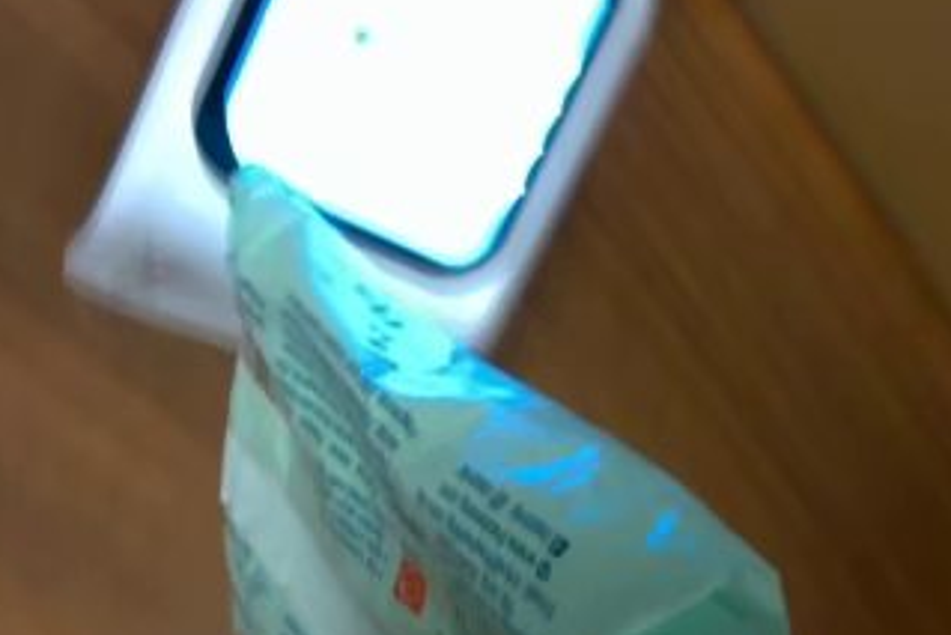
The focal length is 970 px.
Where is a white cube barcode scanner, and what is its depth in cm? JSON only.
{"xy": [415, 16], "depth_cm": 18.7}
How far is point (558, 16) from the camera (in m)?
0.20
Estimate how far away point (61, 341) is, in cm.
22.9
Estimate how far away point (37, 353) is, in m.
0.23
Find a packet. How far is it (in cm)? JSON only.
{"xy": [475, 561], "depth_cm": 9.3}
